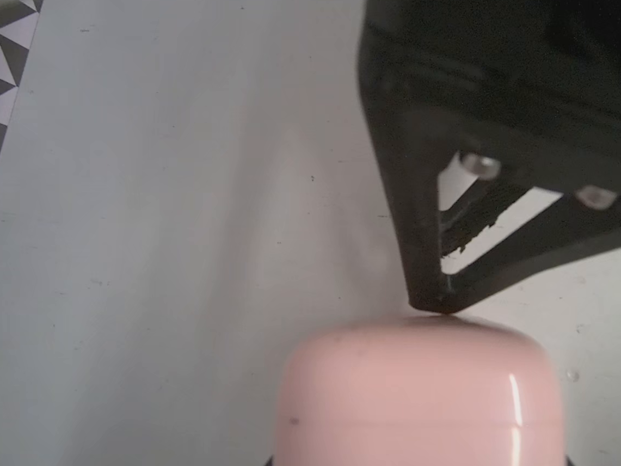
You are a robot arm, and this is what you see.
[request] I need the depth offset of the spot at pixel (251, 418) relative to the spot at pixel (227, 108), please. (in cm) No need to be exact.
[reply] -3 centimetres
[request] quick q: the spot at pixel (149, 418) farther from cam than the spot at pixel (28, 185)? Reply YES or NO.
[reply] NO
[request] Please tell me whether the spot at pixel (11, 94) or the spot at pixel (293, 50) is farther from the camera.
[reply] the spot at pixel (11, 94)
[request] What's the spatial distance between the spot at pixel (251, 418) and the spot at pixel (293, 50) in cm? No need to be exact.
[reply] 16 centimetres
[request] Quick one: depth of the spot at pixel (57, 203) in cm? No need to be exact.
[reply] 25 centimetres
